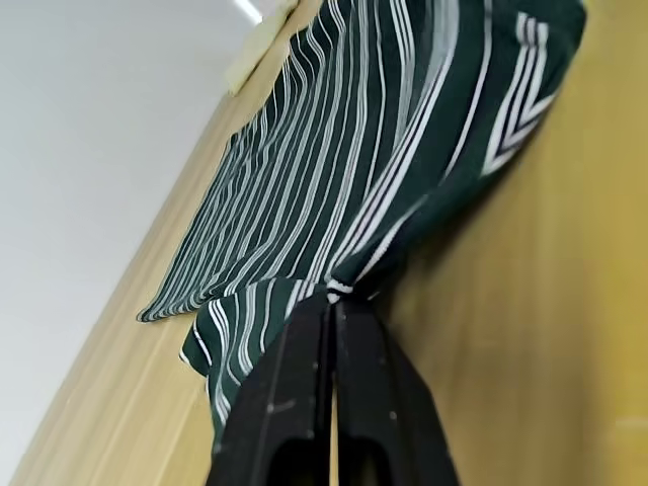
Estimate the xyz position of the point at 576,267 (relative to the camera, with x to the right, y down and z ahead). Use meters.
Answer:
(0.065, 0.001, 0.080)

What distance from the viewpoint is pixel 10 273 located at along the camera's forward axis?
1.506 feet

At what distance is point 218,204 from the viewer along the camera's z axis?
36.6 centimetres

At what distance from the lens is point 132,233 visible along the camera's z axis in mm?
583

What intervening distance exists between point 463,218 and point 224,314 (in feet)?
0.46

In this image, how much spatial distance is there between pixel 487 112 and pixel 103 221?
63.7 centimetres

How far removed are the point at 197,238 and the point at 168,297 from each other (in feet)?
0.26

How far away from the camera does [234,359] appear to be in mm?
158

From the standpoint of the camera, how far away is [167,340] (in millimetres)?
271

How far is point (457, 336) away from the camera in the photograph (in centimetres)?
9.6

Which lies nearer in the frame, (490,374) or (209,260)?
(490,374)

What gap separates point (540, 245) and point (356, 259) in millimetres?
51

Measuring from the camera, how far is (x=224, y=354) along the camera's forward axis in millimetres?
169

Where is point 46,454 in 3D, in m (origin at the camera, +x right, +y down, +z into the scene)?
(-0.391, 0.266, 0.415)

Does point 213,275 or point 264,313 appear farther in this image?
point 213,275

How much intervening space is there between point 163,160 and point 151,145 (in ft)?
0.11

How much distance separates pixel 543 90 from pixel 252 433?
0.13 meters

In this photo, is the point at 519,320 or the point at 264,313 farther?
the point at 264,313

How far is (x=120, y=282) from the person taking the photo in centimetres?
55.5

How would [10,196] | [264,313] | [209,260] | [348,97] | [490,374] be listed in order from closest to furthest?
[490,374], [264,313], [348,97], [209,260], [10,196]

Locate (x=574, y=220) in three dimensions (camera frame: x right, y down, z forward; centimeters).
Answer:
(6.6, -1.1, 8.2)

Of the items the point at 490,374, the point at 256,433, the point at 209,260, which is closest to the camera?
the point at 256,433

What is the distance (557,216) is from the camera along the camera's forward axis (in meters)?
0.09
